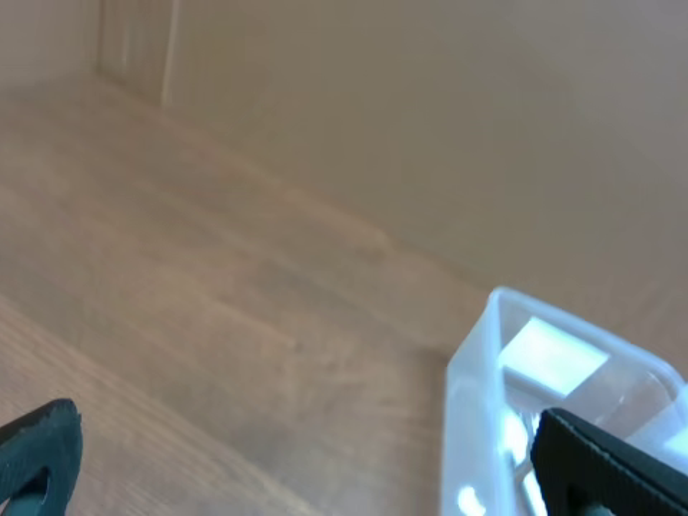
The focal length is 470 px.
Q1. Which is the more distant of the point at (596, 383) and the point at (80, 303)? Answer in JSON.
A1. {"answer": "point at (596, 383)"}

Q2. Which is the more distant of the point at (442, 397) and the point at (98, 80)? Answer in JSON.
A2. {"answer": "point at (98, 80)"}

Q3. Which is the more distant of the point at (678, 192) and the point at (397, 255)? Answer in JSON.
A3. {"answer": "point at (397, 255)"}

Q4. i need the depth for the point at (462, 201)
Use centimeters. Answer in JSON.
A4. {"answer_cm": 57.4}

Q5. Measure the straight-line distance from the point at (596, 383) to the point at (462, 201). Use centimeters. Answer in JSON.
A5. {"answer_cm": 24.3}

